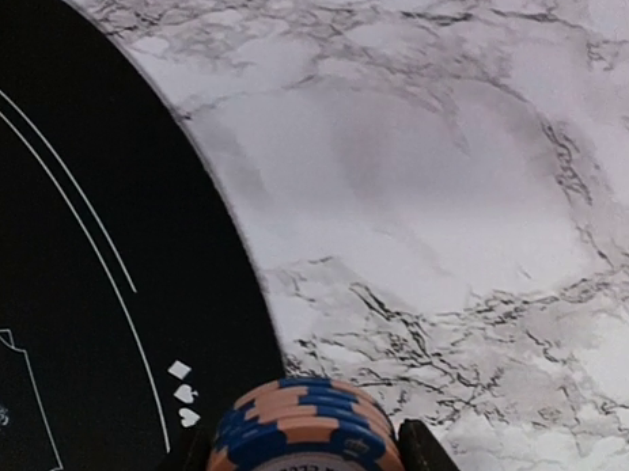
- depth at point x=303, y=249 (mm): 175
- sensor-to-point x=180, y=253 distance (mm): 169
- est. distance point x=103, y=350 to point x=351, y=25 (mm): 160
- distance from camera to point x=351, y=25 (mm): 167
- point x=622, y=281 z-depth (mm): 188
- Distance (point x=180, y=253, point x=45, y=348) (mm): 73
- depth reading for point x=103, y=350 (mm): 170
